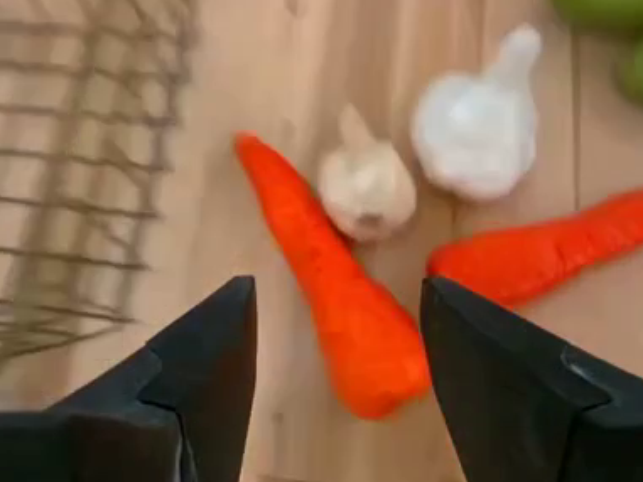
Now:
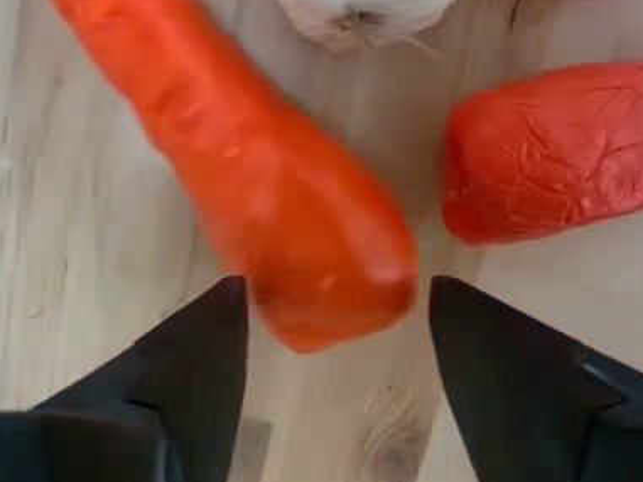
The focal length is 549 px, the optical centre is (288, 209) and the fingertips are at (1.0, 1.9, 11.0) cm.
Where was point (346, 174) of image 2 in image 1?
[390, 302]
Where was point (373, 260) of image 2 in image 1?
[407, 356]
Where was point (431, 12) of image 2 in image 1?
[403, 214]
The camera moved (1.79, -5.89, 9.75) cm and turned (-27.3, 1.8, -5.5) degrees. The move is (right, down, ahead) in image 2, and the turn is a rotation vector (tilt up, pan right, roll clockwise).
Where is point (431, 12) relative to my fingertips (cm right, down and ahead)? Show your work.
Same point in image 1: (403, 214)
Lens distortion: small
Corrected for the turn = (403, 214) rotated by (27.3, -1.8, 5.5) degrees = (409, -54)
Parallax in y = -54 − 12 = -66 px
Pixels from centre = -54 − 209 = -263 px
Depth = (focal length × move down − pixels from centre × move ahead) ÷ parallax = (549 × (-5.89) − (-263) × 9.75) ÷ (-66) = (-3233.61 − (-2564.25)) ÷ (-66) = -669.36 ÷ (-66) = 10.1 cm
Right of the camera = (x − centre x) × depth ÷ focal length = (431 − 288) × 10.1 ÷ 549 = 2.6 cm
Down from the camera = (y − centre y) × depth ÷ focal length = (12 − 209) × 10.1 ÷ 549 = -3.6 cm
From the fingertips = (right, down, depth) − fingertips = (2.6, -3.6, 10.1) − (1.0, 1.9, 11.0) = (1.6, -5.5, -0.9) cm
Between the fingers? no
